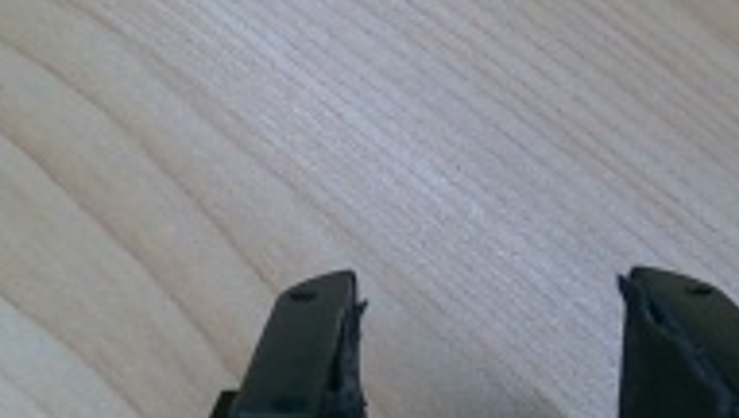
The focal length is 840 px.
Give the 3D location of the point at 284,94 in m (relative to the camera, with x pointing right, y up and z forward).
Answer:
(-0.014, 0.019, 0.149)

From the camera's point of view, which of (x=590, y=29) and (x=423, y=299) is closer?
(x=423, y=299)

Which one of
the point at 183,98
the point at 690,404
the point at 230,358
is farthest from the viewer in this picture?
the point at 183,98

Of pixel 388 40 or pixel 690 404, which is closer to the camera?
pixel 690 404

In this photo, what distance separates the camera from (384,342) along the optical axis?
12.9 cm

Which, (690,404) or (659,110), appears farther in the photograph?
(659,110)

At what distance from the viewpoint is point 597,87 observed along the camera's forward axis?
0.484ft

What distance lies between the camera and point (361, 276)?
0.439 ft

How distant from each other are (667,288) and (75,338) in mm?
88

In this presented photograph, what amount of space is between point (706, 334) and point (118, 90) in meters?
0.109

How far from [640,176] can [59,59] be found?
102 mm

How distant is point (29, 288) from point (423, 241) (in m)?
0.062

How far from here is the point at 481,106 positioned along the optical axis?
14.7cm

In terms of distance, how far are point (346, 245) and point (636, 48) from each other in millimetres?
64

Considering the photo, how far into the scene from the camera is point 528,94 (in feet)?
0.484

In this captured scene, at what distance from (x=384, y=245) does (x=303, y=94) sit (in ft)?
0.104

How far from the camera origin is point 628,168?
141 mm

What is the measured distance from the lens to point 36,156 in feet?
0.474

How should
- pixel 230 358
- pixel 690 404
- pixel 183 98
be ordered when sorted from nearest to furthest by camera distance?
pixel 690 404 → pixel 230 358 → pixel 183 98

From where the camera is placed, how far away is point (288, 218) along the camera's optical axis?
0.454 ft

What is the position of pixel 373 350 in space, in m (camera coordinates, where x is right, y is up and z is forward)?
(0.001, -0.022, 0.128)

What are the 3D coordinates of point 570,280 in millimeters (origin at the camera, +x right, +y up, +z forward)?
(32, -11, 132)

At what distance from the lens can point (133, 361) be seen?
0.422 ft
